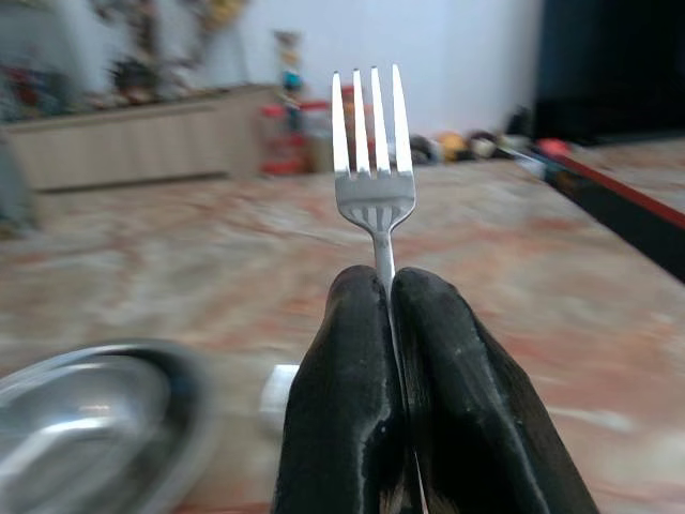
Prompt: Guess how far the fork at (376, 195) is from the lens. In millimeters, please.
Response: I'd estimate 126 millimeters.

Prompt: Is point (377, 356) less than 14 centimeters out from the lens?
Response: Yes

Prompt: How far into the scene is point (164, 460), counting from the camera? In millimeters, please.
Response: 224 millimeters.

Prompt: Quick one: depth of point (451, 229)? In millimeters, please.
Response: Estimated at 574 millimeters.

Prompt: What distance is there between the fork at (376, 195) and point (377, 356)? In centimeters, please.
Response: My estimate is 6.9 centimeters.

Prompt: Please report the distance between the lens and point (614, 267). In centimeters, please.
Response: Point (614, 267) sits about 44.2 centimeters away.

